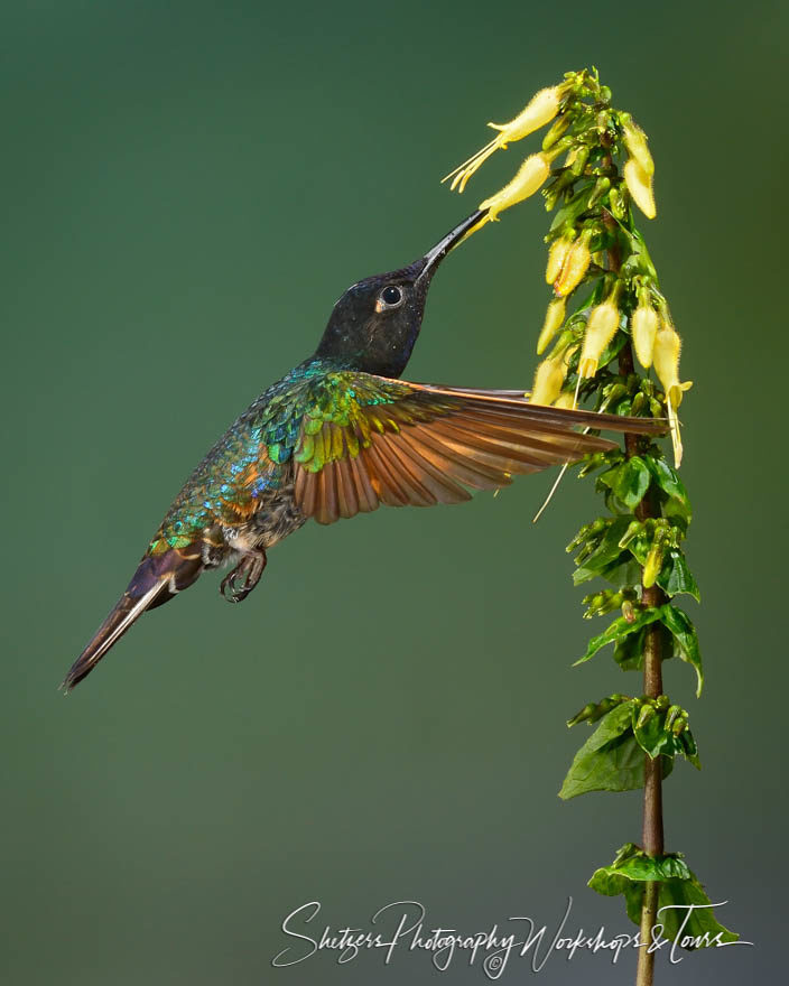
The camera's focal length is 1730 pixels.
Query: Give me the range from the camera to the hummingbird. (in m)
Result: 0.296
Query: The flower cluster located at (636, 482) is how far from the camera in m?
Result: 0.265
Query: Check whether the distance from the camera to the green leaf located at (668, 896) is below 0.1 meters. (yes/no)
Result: no
